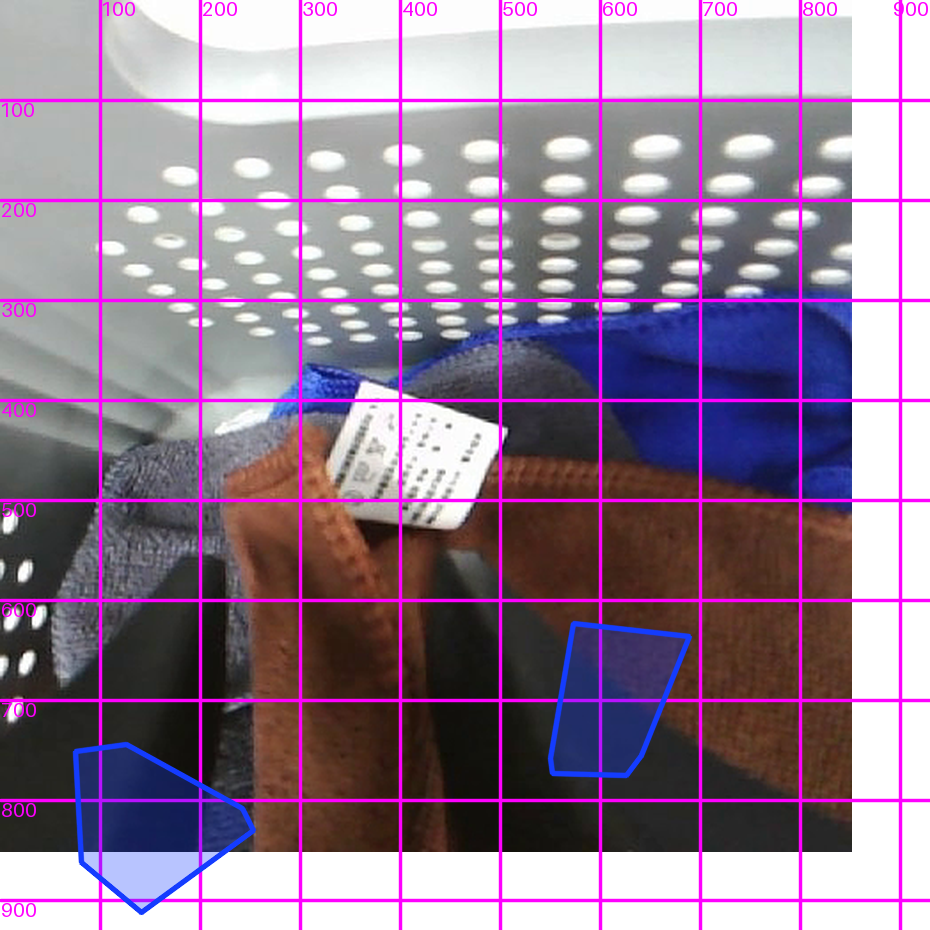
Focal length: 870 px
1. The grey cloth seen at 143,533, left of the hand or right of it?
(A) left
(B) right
A
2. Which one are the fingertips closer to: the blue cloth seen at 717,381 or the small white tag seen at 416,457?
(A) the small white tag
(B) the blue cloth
A
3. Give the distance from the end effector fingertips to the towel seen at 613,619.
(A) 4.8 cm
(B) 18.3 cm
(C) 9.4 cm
A
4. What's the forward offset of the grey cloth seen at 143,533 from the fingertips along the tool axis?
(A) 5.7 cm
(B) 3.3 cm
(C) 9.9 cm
A
